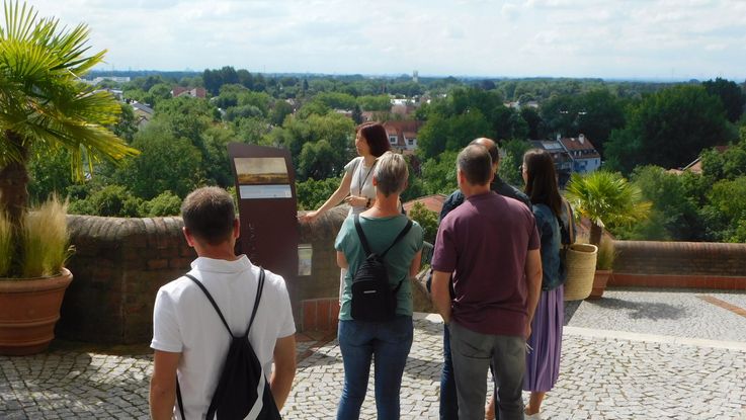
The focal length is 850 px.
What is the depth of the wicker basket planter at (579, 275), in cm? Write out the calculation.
Edge pixels: (583, 243), (577, 300)
True size ~ 37.2 cm
Size in the image = sqrt((583 - 577)**2 + (300 - 243)**2) = 57 px
Distance from the camera = focal length * true size / size in the image = 850 * 37.2 / 57 = 554.7 cm
